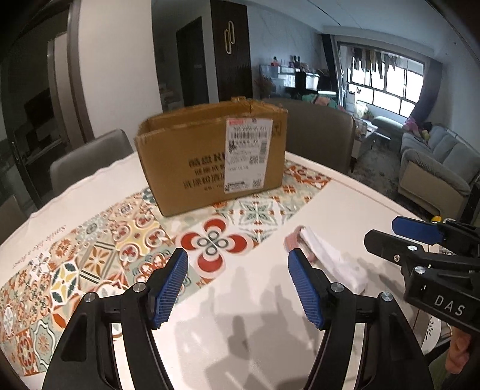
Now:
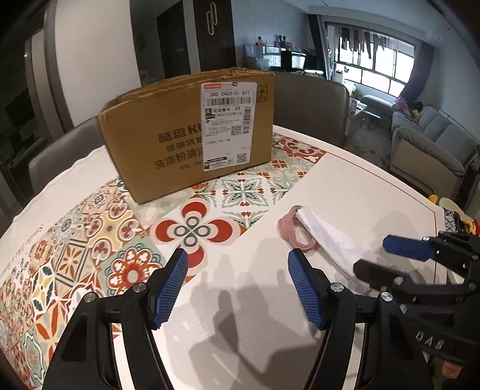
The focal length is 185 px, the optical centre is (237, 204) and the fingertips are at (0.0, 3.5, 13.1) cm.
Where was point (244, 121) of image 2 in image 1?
[260, 152]
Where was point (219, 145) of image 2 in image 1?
[238, 171]
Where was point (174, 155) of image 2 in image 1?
[201, 178]
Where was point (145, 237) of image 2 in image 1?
[171, 245]
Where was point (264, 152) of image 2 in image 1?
[276, 179]
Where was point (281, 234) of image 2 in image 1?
[286, 250]
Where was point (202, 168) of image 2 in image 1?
[223, 190]
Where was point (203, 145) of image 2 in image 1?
[225, 170]
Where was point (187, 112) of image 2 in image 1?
[214, 143]
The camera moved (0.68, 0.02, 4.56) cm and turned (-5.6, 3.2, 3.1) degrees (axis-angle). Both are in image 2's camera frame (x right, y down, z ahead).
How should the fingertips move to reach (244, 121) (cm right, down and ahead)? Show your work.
Match in image 1: (260, 152)
Lens distortion: too large to triangulate
Estimated depth ≈ 22.9 cm
Right of the camera ≈ 0.8 cm
Down from the camera ≈ -11.1 cm
From the fingertips = (right, down, depth) - fingertips = (0.8, -11.1, 22.9) - (0.0, 3.5, 13.1) = (0.8, -14.6, 9.8) cm
Between the fingers? no
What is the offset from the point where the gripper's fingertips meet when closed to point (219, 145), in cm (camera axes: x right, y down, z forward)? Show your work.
Match in image 1: (238, 171)
Lens distortion: small
With the camera's turn undone = (238, 171) rotated by (5.6, -3.2, -3.1) degrees = (225, 152)
Shift in y = 152 - 145 = 7 px, too small to triangulate
Estimated depth ≈ 24.0 cm
Right of the camera ≈ -2.5 cm
Down from the camera ≈ -8.0 cm
From the fingertips = (right, down, depth) - fingertips = (-2.5, -8.0, 24.0) - (0.0, 3.5, 13.1) = (-2.5, -11.5, 10.9) cm
Between the fingers? no
